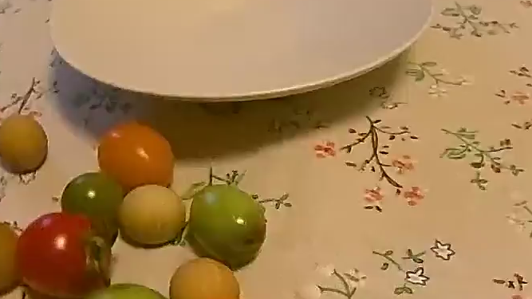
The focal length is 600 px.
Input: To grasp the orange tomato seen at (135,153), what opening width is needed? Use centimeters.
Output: I'd estimate 3.3 centimeters.
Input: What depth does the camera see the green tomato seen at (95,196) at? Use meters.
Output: Approximately 0.241 meters.
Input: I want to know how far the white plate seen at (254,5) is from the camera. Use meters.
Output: I'd say 0.355 meters.
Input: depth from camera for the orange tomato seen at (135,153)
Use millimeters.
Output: Estimated at 250 millimeters.
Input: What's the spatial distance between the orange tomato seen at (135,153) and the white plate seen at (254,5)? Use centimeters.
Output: That's roughly 16.0 centimeters.
